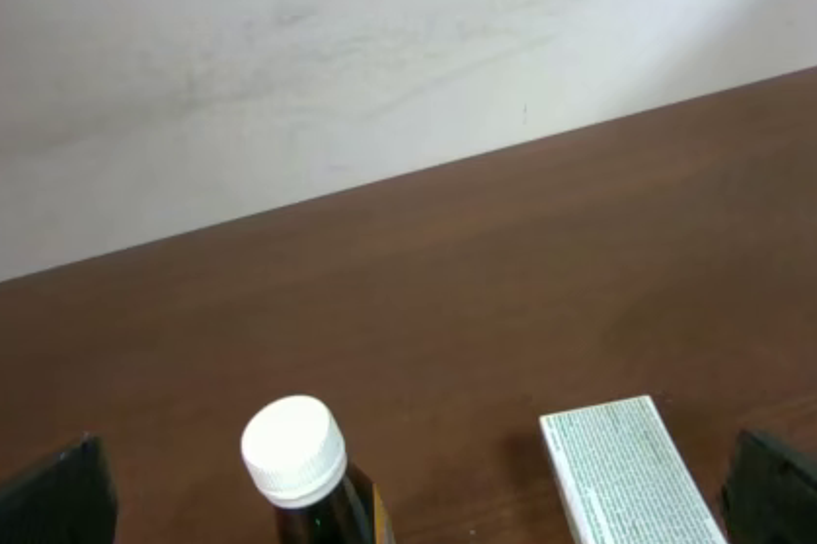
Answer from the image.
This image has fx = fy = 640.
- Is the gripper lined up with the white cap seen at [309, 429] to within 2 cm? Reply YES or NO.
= NO
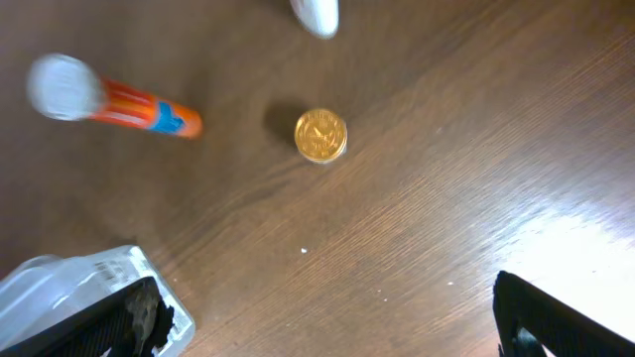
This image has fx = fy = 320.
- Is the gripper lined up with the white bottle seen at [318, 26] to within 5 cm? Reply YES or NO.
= NO
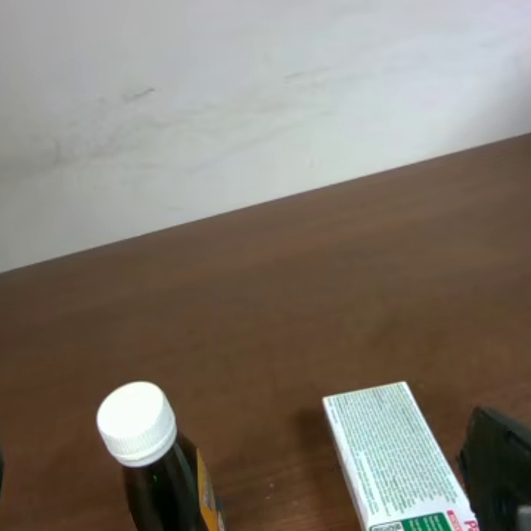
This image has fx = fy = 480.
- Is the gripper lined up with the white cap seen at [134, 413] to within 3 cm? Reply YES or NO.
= NO
